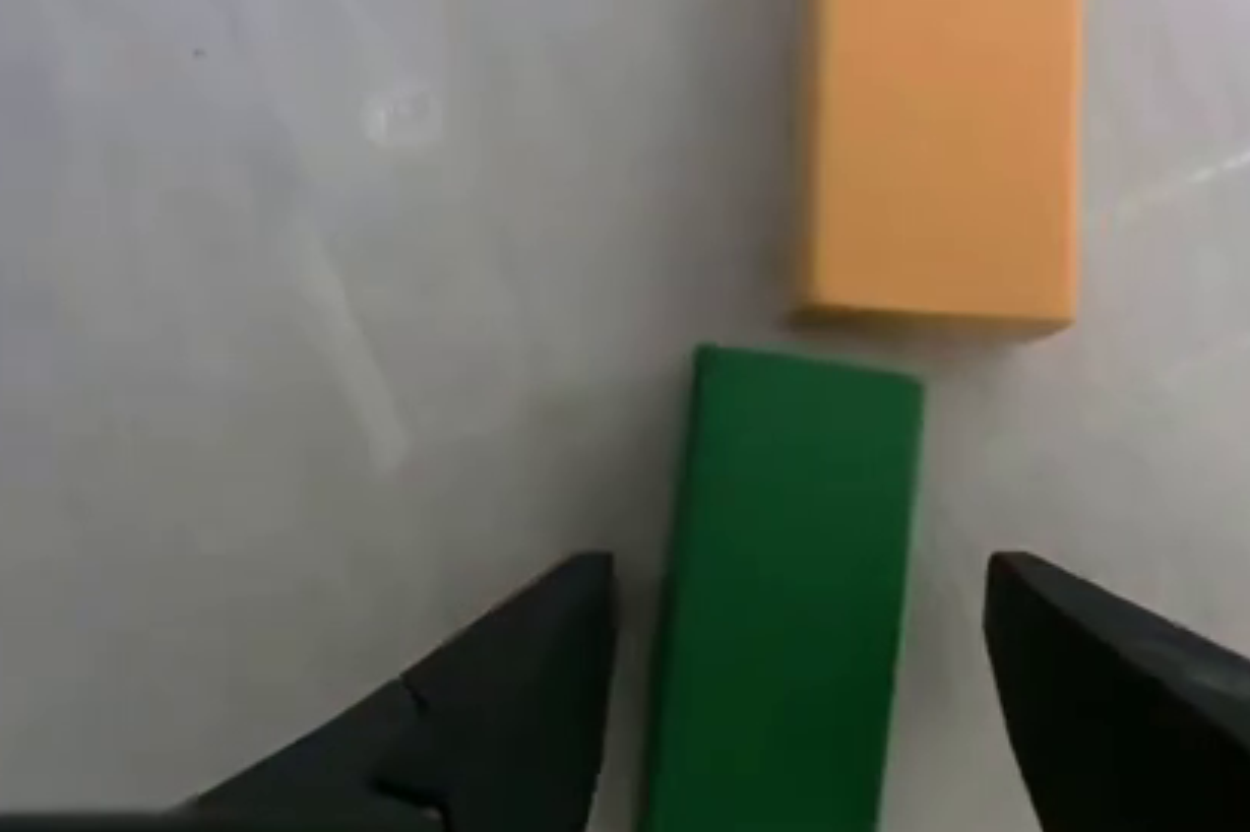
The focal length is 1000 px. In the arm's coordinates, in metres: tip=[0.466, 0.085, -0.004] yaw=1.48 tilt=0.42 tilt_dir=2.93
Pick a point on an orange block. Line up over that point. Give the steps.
Orange block: pixel (946, 105)
Spot straight below the gripper: (822, 604)
Error right in the picture ≈ 0.010 m
Error up in the picture ≈ 0.050 m
Picture right, in the arm's axes = (cos(yaw), sin(yaw)) = (cos(1.48), sin(1.48)) = (0.091, 0.996)
Picture up, in the arm's axes = (-sin(yaw), cos(yaw)) = (-0.996, 0.091)
Move = error right · picture right + error up · picture up = 0.010 · (0.091, 0.996) + 0.050 · (-0.996, 0.091) = (-0.049, 0.015) m
Goal = tip + move = (0.466, 0.085) + (-0.049, 0.015) = (0.417, 0.100) m
Distance to move = √((-0.049)² + 0.015²) = 0.051 m
Lined up before the move (within 0.02 m)? 0.051 ≥ 0.02, so no
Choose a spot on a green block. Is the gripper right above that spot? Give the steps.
Green block: pixel (782, 629)
Spot straight below the gripper: (822, 604)
Error right in the picture ≈ -0.006 m
Error up in the picture ≈ 0.000 m
Picture right, in the arm's axes = (cos(yaw), sin(yaw)) = (cos(1.48), sin(1.48)) = (0.091, 0.996)
Picture up, in the arm's axes = (-sin(yaw), cos(yaw)) = (-0.996, 0.091)
Move = error right · picture right + error up · picture up = -0.006 · (0.091, 0.996) + 0.000 · (-0.996, 0.091) = (-0.001, -0.006) m
Goal = tip + move = (0.466, 0.085) + (-0.001, -0.006) = (0.465, 0.079) m
Distance to move = √((-0.001)² + (-0.006)²) = 0.006 m
Lined up (within 0.02 m)? 0.006 < 0.02, so yes
